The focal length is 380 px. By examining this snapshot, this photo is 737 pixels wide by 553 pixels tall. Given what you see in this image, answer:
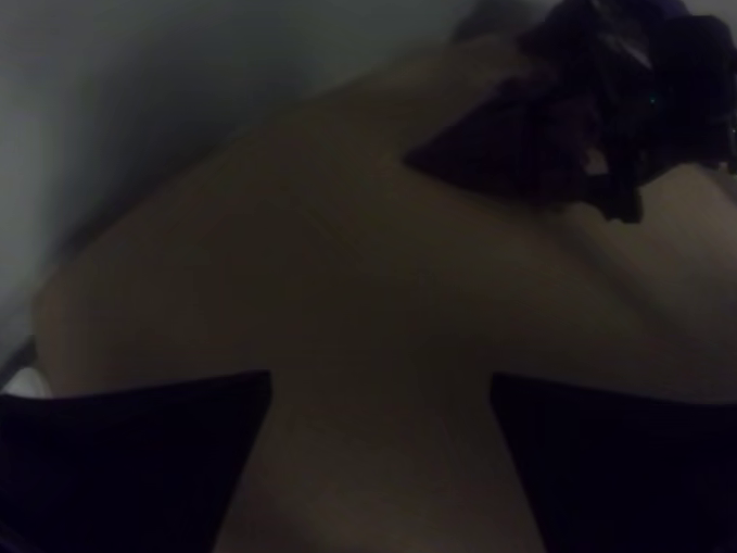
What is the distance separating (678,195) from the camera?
37.1cm

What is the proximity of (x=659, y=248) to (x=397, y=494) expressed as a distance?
37.8 centimetres

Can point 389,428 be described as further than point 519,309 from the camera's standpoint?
No

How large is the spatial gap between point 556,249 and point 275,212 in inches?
11.68

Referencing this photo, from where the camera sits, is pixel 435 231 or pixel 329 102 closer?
pixel 435 231

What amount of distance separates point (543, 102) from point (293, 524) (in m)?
0.550

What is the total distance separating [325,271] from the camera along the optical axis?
350 mm

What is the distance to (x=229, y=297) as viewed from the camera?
0.344 meters

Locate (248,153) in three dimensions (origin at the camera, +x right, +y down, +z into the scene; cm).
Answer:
(-15.7, -16.0, 45.2)

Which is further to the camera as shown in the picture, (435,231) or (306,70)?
(306,70)

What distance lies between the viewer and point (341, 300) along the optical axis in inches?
13.07

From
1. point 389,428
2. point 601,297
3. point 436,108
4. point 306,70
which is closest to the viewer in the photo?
point 389,428

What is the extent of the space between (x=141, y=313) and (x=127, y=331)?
0.026 metres

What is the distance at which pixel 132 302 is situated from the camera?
0.351m

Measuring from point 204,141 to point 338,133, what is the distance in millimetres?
257

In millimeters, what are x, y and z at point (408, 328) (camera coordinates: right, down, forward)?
(34, 44, 314)

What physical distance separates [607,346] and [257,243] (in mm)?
355

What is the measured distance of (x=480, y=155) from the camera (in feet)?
1.318

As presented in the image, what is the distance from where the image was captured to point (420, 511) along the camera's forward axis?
0.775 ft

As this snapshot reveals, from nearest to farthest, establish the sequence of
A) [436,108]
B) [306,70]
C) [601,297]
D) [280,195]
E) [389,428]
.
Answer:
[389,428], [601,297], [280,195], [436,108], [306,70]

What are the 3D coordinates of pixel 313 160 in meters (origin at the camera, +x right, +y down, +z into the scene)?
(-0.067, -0.140, 0.433)

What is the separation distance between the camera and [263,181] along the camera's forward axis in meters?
0.421

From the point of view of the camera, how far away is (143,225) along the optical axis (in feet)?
1.340
